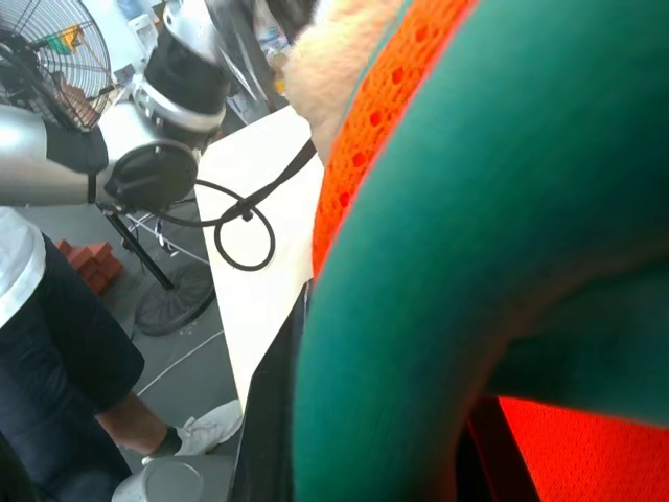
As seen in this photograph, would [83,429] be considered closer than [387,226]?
No

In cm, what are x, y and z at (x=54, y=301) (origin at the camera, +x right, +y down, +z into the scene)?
(-45.4, 8.5, 67.5)

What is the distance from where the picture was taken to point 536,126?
0.047 m

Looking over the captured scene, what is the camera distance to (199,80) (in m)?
0.273

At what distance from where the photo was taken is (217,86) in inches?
11.13

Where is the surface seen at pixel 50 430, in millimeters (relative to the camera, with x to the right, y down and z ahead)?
(-417, 270, 610)

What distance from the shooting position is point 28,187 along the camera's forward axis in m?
0.275

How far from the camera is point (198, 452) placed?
102.2cm

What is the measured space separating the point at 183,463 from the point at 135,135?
29.9 centimetres

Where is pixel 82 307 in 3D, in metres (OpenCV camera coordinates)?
(-0.440, 0.102, 0.728)

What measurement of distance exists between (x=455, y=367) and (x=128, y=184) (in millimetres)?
296

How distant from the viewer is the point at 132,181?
0.297 meters

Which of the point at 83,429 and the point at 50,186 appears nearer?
the point at 50,186

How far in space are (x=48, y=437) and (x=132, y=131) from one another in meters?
0.557

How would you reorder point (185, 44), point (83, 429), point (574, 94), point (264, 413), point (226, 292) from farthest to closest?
point (83, 429), point (226, 292), point (185, 44), point (264, 413), point (574, 94)

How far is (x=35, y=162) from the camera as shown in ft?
0.889

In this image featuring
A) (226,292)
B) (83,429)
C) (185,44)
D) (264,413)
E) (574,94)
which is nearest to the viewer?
(574,94)

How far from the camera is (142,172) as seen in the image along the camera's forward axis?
0.969ft

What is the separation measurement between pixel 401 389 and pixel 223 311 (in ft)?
1.080

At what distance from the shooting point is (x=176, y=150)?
29.5 centimetres

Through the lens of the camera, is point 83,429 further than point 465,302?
Yes

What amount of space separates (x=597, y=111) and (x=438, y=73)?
0.72 inches
